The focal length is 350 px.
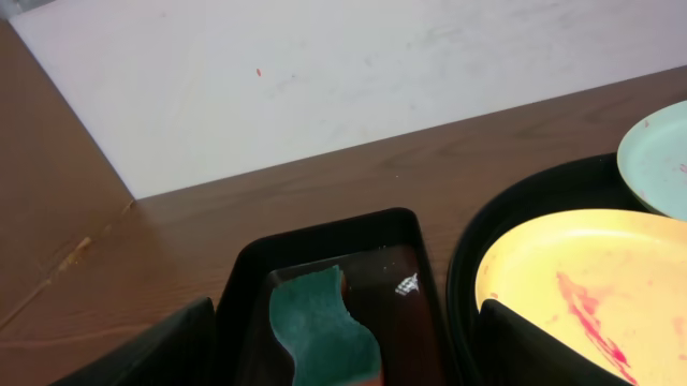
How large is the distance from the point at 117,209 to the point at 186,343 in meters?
0.674

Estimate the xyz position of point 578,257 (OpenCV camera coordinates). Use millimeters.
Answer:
(190, 53, 283)

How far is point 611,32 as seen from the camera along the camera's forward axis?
1.663 ft

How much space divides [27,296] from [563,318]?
0.641 m

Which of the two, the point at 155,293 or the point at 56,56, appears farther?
the point at 56,56

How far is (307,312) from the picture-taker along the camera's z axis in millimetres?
286

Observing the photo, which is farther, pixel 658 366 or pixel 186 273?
pixel 186 273

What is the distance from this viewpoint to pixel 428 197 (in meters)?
0.419

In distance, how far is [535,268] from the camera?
28.6 centimetres

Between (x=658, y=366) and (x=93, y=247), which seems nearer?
(x=658, y=366)

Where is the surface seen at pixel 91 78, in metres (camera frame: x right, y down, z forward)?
(-0.411, -0.186, 0.556)

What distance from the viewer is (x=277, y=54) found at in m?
0.527

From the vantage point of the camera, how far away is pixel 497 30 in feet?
1.654

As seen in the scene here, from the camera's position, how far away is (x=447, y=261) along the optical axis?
326 mm

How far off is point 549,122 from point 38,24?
2.508 feet

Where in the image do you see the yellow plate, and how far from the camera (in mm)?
(585, 284), 263 mm

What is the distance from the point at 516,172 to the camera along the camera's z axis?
0.413 metres

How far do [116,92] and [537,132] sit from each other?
2.135ft
